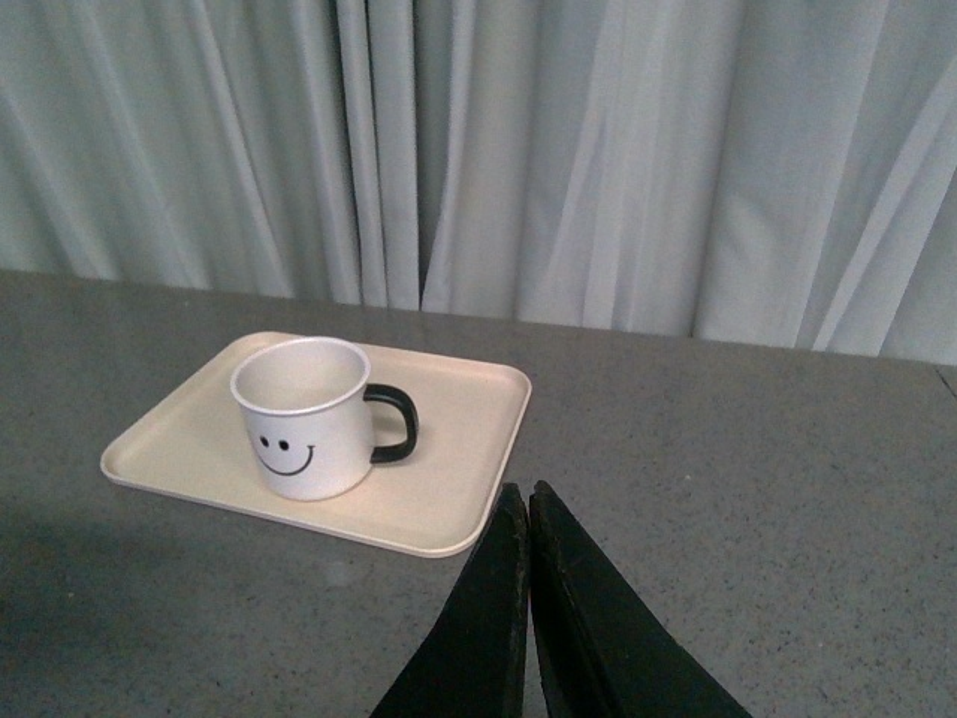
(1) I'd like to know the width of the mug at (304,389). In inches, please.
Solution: 4.0 inches wide.
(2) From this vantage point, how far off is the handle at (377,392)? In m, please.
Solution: Its depth is about 0.408 meters.
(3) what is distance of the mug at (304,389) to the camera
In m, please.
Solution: Somewhere near 0.461 meters.
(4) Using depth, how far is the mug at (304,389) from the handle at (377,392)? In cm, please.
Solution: I get 8.5 centimeters.
